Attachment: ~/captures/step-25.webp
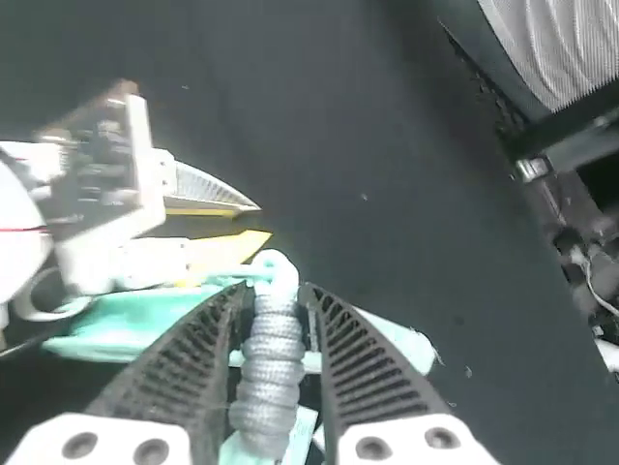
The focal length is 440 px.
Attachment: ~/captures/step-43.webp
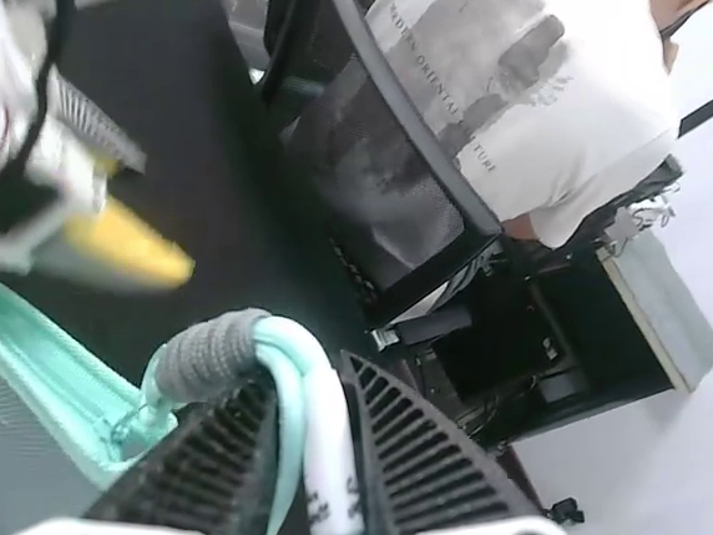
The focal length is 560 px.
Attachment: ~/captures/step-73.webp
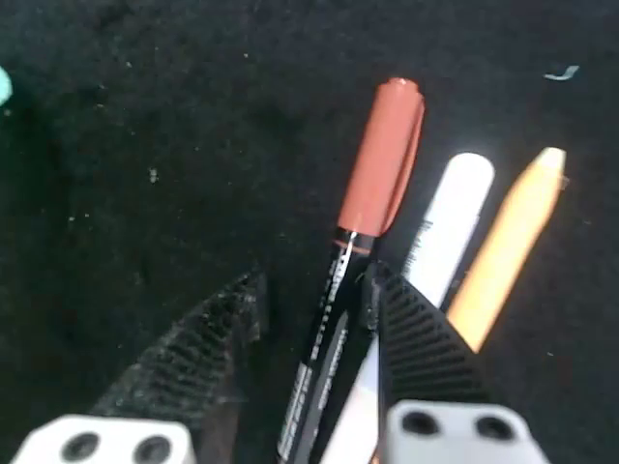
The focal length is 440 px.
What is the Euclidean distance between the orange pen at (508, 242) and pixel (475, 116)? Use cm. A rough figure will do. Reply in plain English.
It's about 4 cm.
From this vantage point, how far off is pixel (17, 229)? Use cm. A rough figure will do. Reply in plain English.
Maybe 12 cm.
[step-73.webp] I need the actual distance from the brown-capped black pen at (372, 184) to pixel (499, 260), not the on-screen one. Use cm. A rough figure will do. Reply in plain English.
Around 4 cm.
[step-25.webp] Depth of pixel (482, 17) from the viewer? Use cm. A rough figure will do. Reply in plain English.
About 57 cm from the camera.
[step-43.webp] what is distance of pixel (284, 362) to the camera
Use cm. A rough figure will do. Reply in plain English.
That's 11 cm.
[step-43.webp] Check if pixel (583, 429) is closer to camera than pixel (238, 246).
No.
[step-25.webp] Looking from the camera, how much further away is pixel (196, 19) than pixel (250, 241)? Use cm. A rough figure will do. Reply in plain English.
The gap is 15 cm.
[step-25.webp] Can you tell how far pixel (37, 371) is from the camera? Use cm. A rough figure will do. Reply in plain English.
Pixel (37, 371) sits about 29 cm away.
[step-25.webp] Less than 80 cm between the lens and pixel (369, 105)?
Yes.
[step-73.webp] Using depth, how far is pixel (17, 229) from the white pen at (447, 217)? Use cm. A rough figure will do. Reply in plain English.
About 12 cm.
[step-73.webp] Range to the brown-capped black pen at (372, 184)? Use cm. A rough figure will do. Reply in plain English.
Its depth is about 12 cm.
